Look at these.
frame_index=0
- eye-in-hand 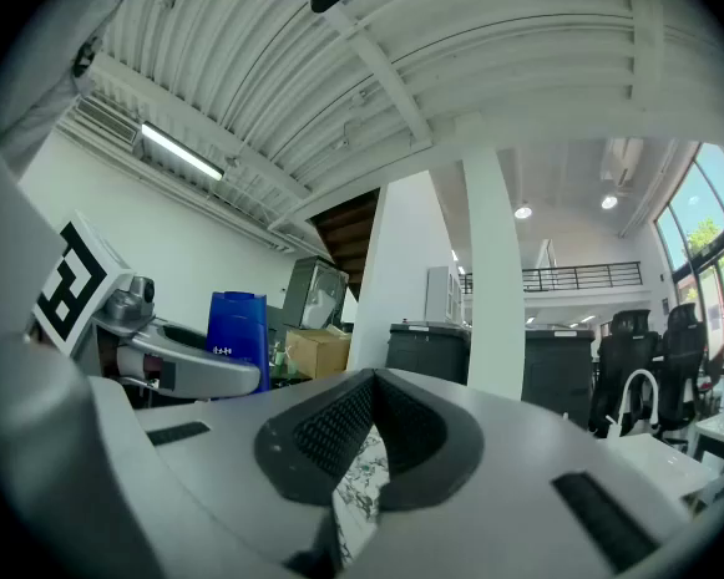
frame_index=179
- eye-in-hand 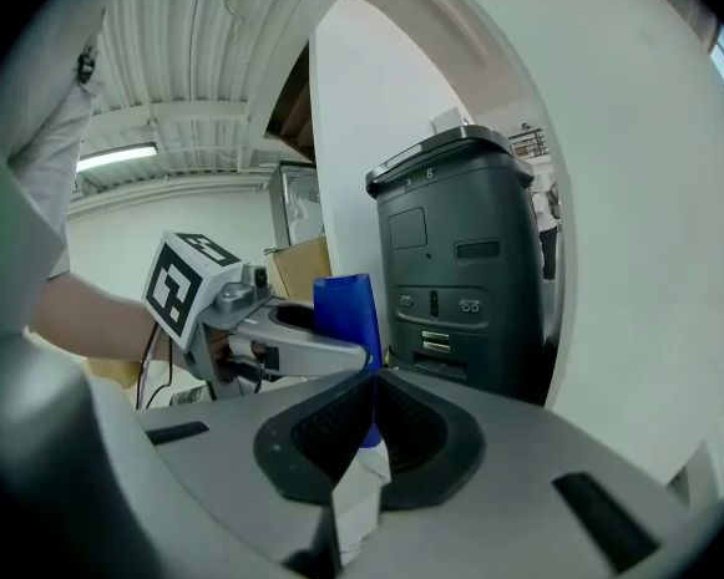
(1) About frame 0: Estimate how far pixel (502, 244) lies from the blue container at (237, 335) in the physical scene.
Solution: Around 0.95 meters.
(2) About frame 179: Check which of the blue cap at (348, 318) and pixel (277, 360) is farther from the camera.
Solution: The blue cap at (348, 318).
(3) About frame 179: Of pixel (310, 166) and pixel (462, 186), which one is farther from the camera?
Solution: Pixel (310, 166).
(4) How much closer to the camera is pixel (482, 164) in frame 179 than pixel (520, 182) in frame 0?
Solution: 2.53 meters.
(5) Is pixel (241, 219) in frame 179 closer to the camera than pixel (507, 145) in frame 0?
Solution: No.
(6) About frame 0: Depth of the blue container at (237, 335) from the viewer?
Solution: Around 0.15 meters.
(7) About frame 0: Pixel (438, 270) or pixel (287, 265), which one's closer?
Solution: Pixel (438, 270).
